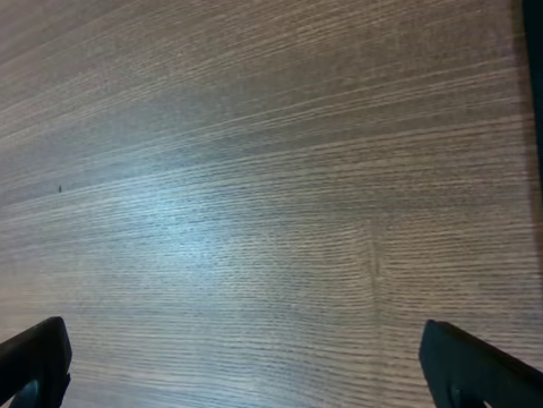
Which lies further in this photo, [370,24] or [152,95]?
[152,95]

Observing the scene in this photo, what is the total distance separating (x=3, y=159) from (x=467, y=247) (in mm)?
383

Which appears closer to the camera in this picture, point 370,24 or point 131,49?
point 370,24

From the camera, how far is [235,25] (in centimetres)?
23.3

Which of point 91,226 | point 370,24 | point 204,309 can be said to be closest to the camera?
point 370,24

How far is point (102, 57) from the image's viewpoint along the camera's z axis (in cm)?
28.0

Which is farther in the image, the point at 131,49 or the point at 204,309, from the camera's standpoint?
the point at 131,49

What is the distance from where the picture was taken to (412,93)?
19.1 cm

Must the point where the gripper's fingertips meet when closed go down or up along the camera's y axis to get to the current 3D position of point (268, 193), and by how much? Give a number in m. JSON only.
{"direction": "up", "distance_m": 0.041}

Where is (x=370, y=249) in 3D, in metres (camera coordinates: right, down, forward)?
(0.052, 0.024, 0.198)

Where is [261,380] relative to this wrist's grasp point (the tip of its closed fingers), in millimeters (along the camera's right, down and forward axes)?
(-1, 72, 127)

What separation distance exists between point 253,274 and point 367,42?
14.7 centimetres

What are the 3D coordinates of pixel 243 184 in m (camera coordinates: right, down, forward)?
(-0.018, -0.012, 0.229)

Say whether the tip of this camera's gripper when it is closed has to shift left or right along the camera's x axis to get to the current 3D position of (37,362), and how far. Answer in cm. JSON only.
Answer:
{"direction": "left", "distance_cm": 4.6}

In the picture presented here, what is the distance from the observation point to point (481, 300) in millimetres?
178

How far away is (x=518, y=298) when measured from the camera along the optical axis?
6.78 inches

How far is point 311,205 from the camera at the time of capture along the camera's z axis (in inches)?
8.33

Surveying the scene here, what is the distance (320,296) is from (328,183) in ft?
0.21

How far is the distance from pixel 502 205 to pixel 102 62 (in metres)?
0.28

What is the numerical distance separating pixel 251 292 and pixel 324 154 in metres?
0.09

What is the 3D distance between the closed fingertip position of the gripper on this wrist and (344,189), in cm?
12.6

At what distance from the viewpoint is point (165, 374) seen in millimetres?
251

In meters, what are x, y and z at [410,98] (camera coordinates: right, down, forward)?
(0.071, -0.055, 0.192)

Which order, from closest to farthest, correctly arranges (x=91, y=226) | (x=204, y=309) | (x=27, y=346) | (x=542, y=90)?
(x=27, y=346), (x=542, y=90), (x=204, y=309), (x=91, y=226)

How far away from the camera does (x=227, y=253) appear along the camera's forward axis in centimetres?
23.3

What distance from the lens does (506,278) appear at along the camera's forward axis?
0.17 metres

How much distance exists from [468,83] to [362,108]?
0.167ft
